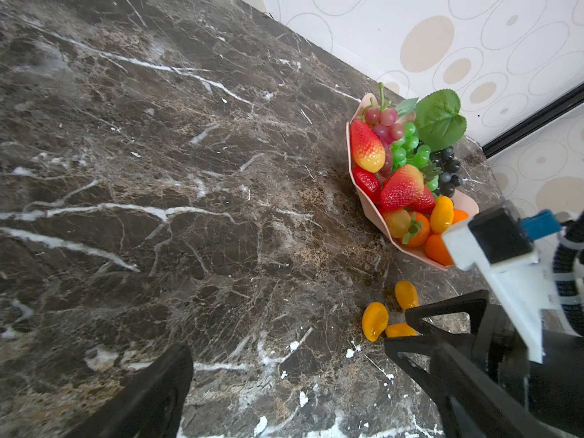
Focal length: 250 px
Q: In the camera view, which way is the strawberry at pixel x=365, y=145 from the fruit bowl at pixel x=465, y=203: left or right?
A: left
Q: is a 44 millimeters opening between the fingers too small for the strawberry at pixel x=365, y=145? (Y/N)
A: N
